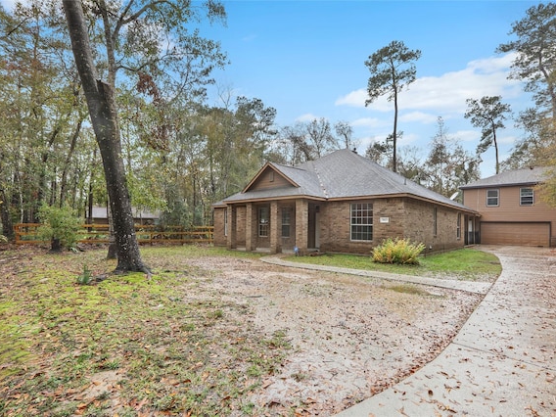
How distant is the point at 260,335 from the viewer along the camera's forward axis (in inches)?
160

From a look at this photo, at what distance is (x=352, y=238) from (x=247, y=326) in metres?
9.99

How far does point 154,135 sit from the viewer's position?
29.4 ft

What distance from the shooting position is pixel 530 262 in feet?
38.3

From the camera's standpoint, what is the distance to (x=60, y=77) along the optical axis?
15705 mm

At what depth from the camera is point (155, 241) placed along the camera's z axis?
1981cm

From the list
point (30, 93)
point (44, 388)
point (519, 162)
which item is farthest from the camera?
point (519, 162)

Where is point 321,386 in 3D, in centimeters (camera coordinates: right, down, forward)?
(44, 179, 283)

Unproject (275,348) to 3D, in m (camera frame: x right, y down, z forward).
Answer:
(-0.03, 1.82, 3.64)

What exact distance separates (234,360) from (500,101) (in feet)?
114

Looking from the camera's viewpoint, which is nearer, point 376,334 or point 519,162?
point 376,334

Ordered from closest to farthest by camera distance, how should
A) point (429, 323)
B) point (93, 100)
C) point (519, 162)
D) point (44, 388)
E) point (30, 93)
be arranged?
1. point (44, 388)
2. point (429, 323)
3. point (93, 100)
4. point (30, 93)
5. point (519, 162)

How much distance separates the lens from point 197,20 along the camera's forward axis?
9.27 meters

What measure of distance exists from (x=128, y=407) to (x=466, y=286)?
7.88 metres

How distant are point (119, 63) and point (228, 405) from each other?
1129 centimetres

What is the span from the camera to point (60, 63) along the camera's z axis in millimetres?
14613

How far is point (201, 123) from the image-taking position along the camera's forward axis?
84.2 ft

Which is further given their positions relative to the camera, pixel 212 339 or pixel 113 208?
pixel 113 208

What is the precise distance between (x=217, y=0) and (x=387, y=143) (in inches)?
875

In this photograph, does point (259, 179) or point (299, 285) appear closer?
point (299, 285)

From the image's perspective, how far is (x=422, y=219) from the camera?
44.0 feet

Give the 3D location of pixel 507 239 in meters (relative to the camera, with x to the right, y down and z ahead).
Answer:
(18.15, 2.44, 21.71)

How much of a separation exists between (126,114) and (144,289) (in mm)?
5648
